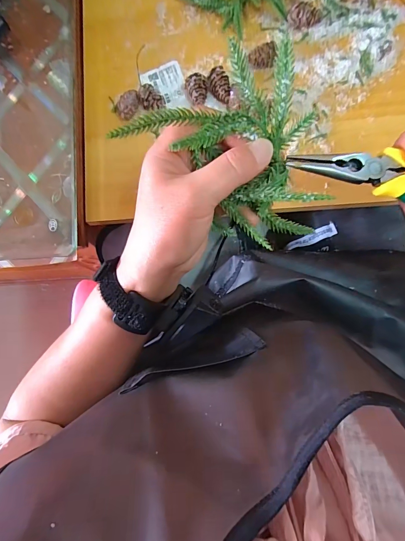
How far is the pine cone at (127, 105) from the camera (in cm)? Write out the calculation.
Edges: (127, 90), (127, 120)
True size ≈ 3.5 cm
Size in the image = 120 - 90 = 30 px
Focal length ≈ 320 px
Distance from the camera = focal length * true size / size in the image = 320 * 3.5 / 30 = 37.3 cm
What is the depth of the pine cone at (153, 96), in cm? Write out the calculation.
Edges: (139, 97), (163, 97)
True size ≈ 2.9 cm
Size in the image = 163 - 139 = 24 px
Distance from the camera = focal length * true size / size in the image = 320 * 2.9 / 24 = 38.7 cm
